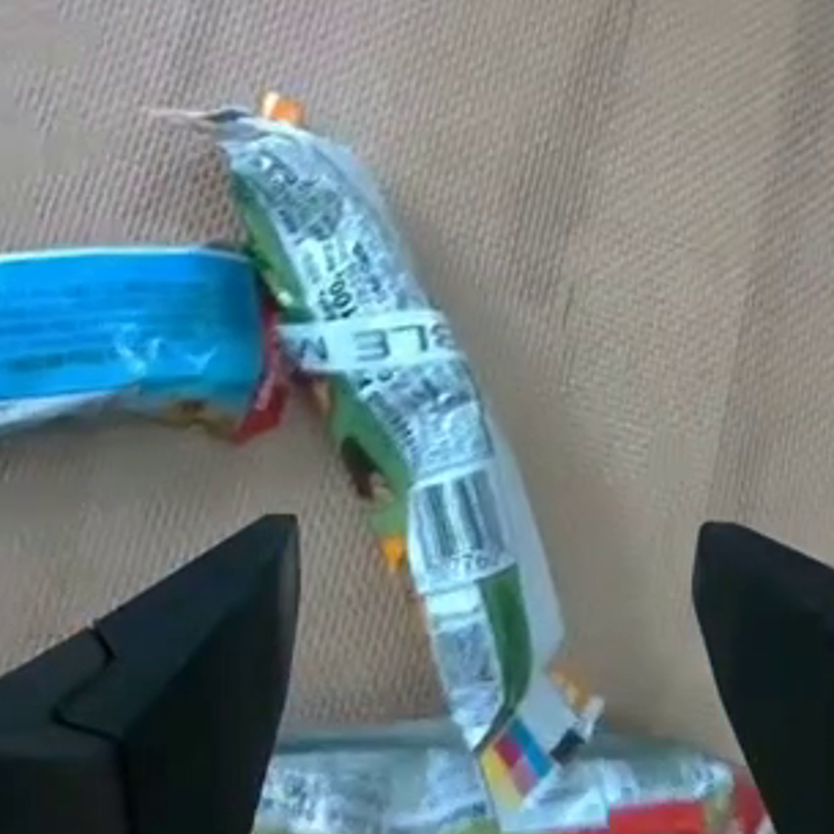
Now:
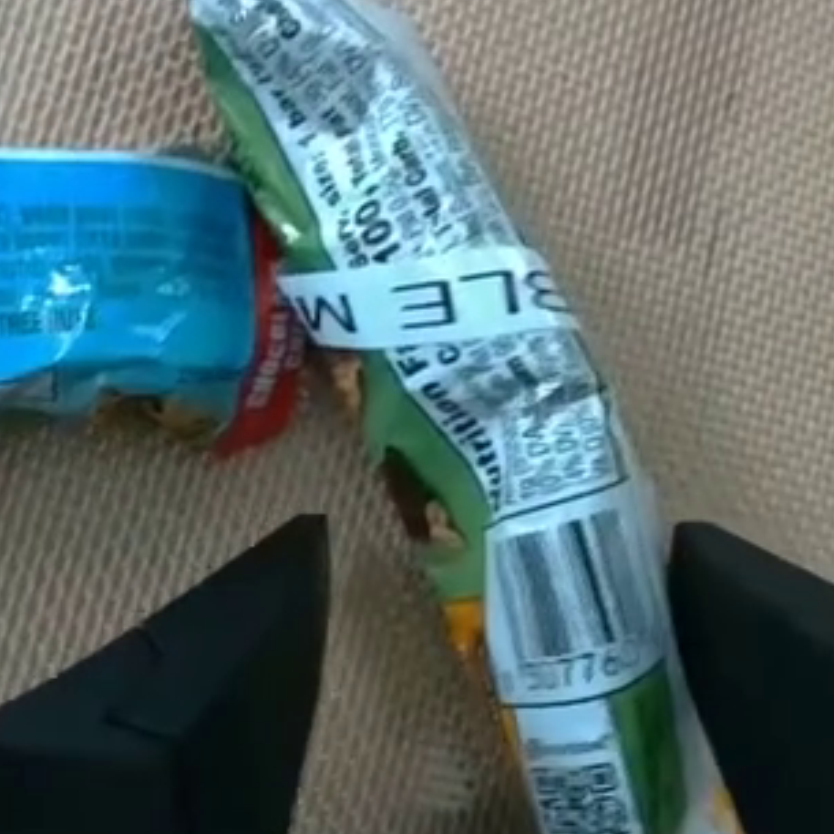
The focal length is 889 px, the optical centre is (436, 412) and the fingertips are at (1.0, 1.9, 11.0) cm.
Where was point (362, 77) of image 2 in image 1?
[335, 206]
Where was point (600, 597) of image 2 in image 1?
[476, 523]
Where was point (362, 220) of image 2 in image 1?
[333, 292]
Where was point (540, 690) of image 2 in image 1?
[440, 582]
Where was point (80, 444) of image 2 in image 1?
[143, 432]
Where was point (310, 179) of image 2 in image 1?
[300, 265]
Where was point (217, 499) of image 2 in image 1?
[232, 471]
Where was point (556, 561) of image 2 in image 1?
[450, 501]
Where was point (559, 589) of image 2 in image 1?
[451, 518]
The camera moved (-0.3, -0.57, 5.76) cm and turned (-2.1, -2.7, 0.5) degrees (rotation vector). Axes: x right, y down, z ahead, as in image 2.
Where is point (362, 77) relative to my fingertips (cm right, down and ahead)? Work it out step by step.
Match in image 1: (335, 206)
Lens distortion: small
Without the rotation = (335, 206) rotated by (2.1, 2.7, -0.5) degrees = (375, 173)
Parallax in y = 173 - 77 = 96 px
Pixels from centre = 173 - 412 = -239 px
Depth = (focal length * move down - pixels from centre * move ahead) / parallax = (889 * (-0.57) - (-239) * 5.76) / 96 = (-506.73 - (-1376.64)) / 96 = 869.91 / 96 = 9.1 cm
Right of the camera = (x - centre x) * depth / focal length = (362 - 436) * 9.1 / 889 = -0.8 cm
Down from the camera = (y - centre y) * depth / focal length = (77 - 412) * 9.1 / 889 = -3.4 cm
Offset = (right, down, depth) - fingertips = (-0.8, -3.4, 9.1) - (1.0, 1.9, 11.0) = (-1.8, -5.3, -1.9) cm
Between the fingers? no
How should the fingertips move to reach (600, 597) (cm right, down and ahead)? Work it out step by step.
Match in image 1: (476, 523)
Lens distortion: small
Without the rotation = (476, 523) rotated by (2.1, 2.7, -0.5) degrees = (519, 490)
Parallax in y = 490 - 597 = -107 px
Pixels from centre = 490 - 412 = 78 px
Depth = (focal length * move down - pixels from centre * move ahead) / parallax = (889 * (-0.57) - 78 * 5.76) / (-107) = (-506.73 - 449.28) / (-107) = -956.01 / (-107) = 8.9 cm
Right of the camera = (x - centre x) * depth / focal length = (600 - 436) * 8.9 / 889 = 1.6 cm
Down from the camera = (y - centre y) * depth / focal length = (597 - 412) * 8.9 / 889 = 1.9 cm
Offset = (right, down, depth) - fingertips = (1.6, 1.9, 8.9) - (1.0, 1.9, 11.0) = (0.6, 0.0, -2.1) cm
Between the fingers? yes
